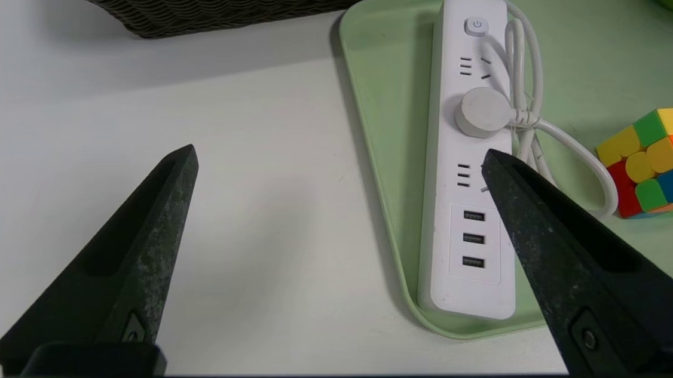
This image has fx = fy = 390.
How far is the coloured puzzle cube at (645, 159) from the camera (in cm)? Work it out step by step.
True span ≈ 6.3 cm
Edges: (643, 117), (648, 217)
Span in the image = √((648 - 643)² + (217 - 117)²) = 100 px
Depth = focal length × true span / span in the image = 390 × 6.3 / 100 = 24.6 cm
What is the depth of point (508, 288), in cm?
21.6
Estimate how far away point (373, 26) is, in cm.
32.7
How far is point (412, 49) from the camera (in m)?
0.318
